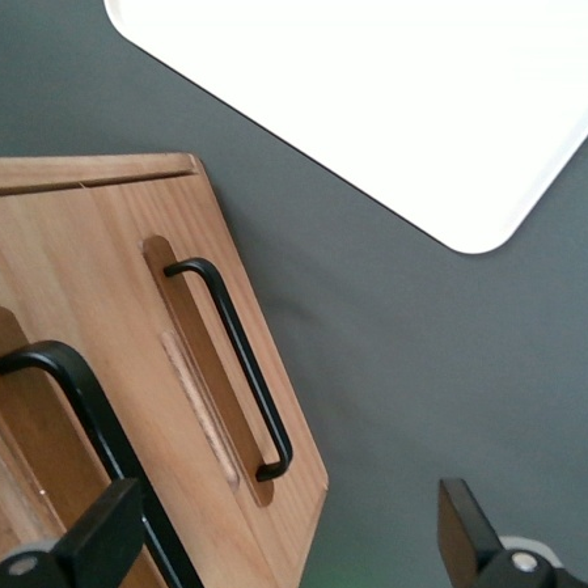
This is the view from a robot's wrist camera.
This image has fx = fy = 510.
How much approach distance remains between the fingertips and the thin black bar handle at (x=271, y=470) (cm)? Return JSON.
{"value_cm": 19.9}
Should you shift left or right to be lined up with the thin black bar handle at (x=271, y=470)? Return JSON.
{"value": "left"}
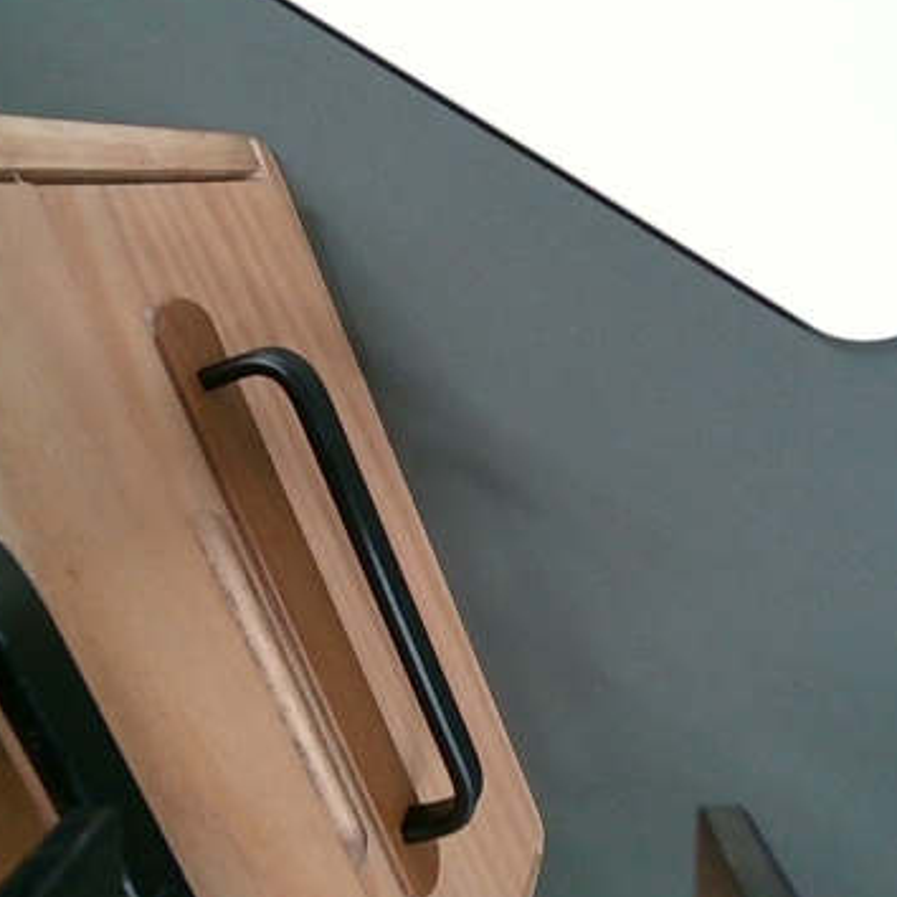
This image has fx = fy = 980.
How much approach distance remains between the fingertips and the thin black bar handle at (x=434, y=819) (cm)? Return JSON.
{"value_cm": 15.6}
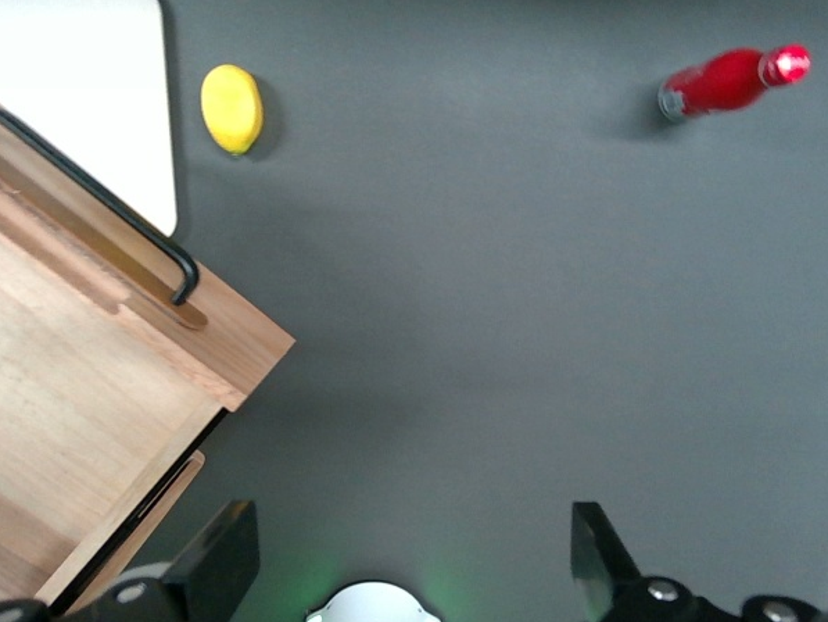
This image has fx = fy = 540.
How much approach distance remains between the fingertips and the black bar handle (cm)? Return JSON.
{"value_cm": 20.6}
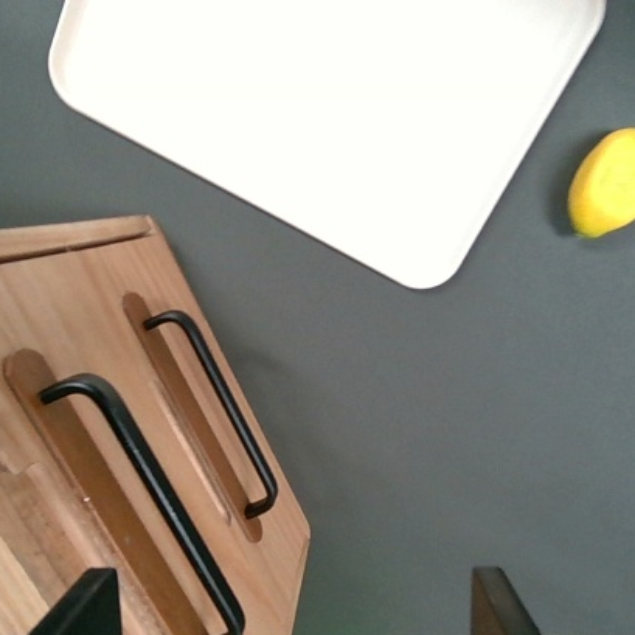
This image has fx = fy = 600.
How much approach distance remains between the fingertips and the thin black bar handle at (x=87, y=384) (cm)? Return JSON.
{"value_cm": 12.8}
